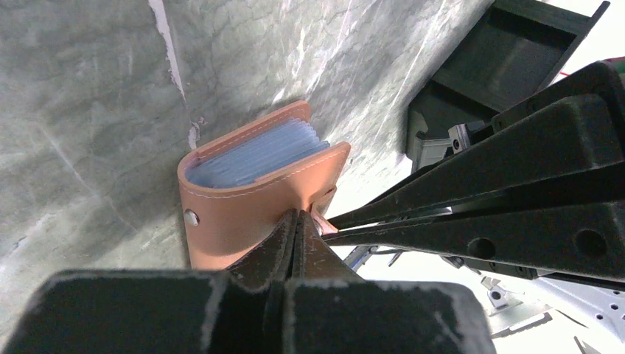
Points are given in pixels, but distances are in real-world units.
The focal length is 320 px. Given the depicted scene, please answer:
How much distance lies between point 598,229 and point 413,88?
191 millimetres

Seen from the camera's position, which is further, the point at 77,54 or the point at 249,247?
the point at 249,247

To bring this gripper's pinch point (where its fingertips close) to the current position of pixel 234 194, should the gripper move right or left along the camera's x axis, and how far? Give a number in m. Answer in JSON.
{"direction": "left", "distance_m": 0.021}

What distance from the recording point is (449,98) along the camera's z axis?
0.259m

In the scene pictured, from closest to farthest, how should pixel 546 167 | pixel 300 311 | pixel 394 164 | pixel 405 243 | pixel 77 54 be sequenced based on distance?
pixel 300 311, pixel 77 54, pixel 546 167, pixel 405 243, pixel 394 164

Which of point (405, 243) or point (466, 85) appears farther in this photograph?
point (466, 85)

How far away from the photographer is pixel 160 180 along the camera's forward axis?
11.2 cm

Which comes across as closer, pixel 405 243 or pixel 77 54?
pixel 77 54

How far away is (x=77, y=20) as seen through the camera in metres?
0.068

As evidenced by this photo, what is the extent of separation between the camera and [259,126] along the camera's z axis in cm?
13.1

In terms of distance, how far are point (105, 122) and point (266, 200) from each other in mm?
60

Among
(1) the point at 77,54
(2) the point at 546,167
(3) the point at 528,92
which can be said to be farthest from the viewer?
(3) the point at 528,92

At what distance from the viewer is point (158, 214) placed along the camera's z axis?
121mm

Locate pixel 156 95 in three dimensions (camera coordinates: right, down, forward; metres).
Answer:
(-0.045, -0.024, 0.092)

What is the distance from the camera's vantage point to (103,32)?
0.073 meters

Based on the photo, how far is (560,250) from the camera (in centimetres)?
9.5

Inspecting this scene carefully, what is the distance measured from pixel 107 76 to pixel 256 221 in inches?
2.80

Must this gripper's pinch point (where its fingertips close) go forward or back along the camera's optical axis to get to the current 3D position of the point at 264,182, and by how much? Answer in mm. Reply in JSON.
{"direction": "back", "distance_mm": 34}

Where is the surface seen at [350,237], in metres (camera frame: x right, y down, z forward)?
(0.018, 0.028, 0.152)

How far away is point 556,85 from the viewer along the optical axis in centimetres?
10.4

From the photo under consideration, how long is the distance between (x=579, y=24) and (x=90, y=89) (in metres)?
0.330

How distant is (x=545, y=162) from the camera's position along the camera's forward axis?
0.314 feet

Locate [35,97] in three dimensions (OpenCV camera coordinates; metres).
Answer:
(-0.062, -0.018, 0.071)

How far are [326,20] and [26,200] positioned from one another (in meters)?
0.117

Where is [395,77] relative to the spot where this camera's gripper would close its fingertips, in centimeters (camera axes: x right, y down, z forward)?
(6.3, -8.6, 6.7)

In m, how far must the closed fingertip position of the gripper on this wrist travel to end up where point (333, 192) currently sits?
0.026

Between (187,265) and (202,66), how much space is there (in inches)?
3.94
